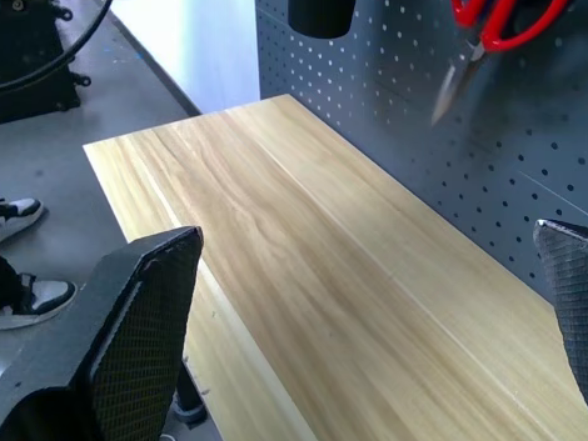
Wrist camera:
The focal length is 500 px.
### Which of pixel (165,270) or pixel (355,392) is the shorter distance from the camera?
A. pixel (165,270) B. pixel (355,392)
A

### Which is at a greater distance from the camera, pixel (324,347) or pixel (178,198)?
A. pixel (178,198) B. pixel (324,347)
A

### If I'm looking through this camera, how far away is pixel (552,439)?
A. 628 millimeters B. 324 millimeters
B

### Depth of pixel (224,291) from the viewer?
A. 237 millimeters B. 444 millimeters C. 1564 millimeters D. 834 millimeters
B

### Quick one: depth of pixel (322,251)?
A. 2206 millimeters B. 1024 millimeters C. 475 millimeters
C

